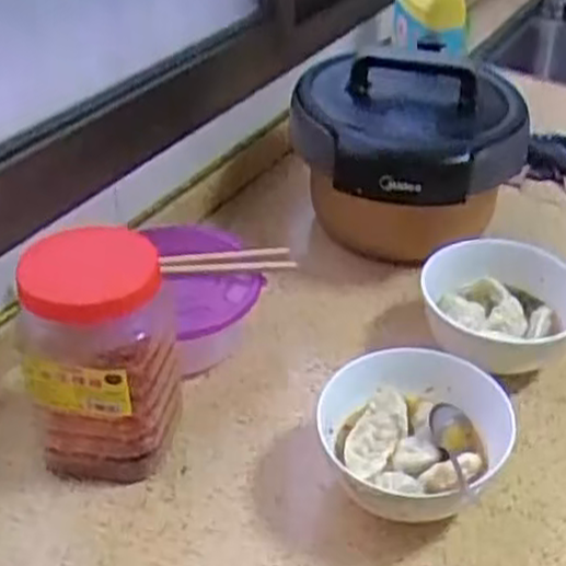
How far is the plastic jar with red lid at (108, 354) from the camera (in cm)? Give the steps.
Edge pixels: (86, 226), (112, 481)
Actual size ~ 20.2 cm
Size in pixels = sqrt((112 - 86)**2 + (481 - 226)**2) = 256 px
Focal length ~ 840 px
Distance from the camera = focal length * actual size / size in pixels = 840 * 20.2 / 256 = 66.3 cm
